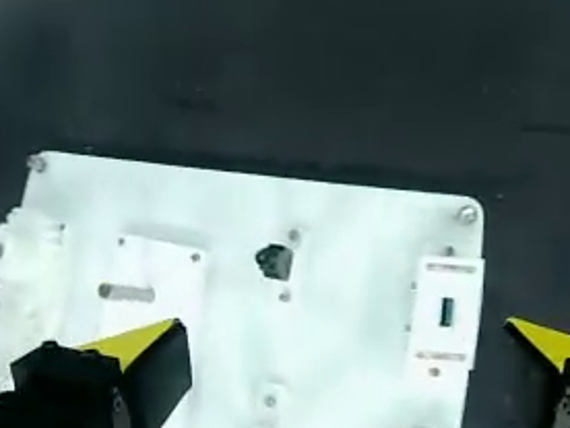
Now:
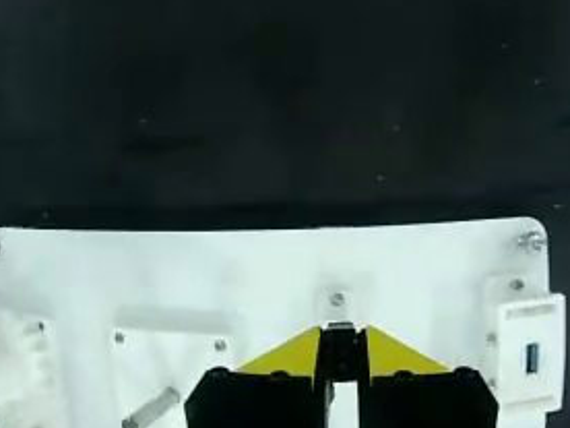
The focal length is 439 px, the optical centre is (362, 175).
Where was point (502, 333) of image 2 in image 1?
[421, 283]
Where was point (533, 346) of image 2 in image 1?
[449, 300]
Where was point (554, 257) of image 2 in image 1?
[489, 237]
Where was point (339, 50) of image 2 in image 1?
[338, 49]
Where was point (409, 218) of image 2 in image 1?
[368, 183]
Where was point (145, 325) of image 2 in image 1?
[143, 234]
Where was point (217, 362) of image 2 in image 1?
[191, 270]
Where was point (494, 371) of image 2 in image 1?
[411, 316]
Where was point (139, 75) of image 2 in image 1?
[184, 51]
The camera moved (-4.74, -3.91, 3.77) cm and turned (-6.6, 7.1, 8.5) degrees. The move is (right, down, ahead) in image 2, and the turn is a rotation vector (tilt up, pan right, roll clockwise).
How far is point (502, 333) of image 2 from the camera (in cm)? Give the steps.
Match in image 1: (421, 283)
Lens distortion: too large to triangulate
Depth ≈ 15.4 cm
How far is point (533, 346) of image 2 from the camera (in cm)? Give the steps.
Match in image 1: (449, 300)
Lens distortion: too large to triangulate
Depth ≈ 15.2 cm
